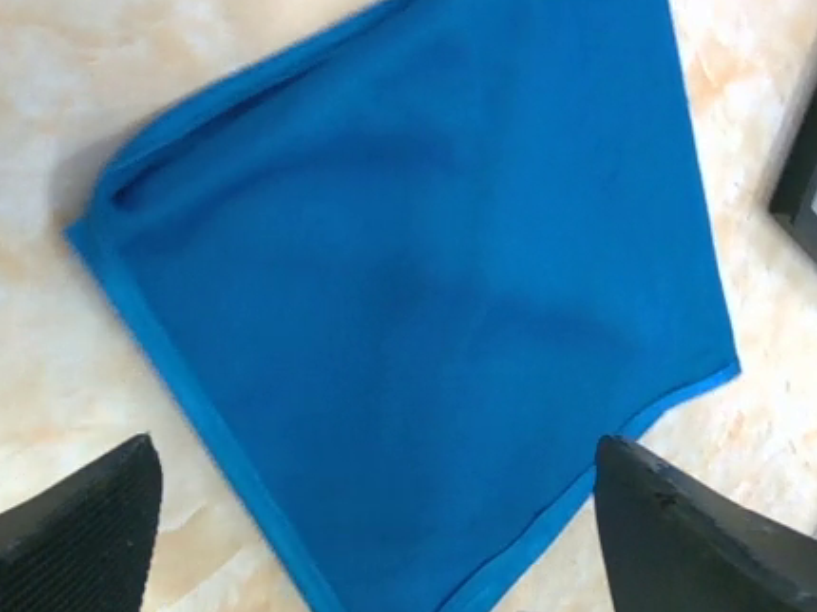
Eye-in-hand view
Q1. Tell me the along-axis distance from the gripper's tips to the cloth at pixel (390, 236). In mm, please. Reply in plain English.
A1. The gripper's remaining advance to be level with the cloth is 131 millimeters.

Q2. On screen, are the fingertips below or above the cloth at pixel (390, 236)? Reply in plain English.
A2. In the picture, the fingertips are below the cloth at pixel (390, 236).

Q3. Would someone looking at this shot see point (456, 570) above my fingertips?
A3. No.

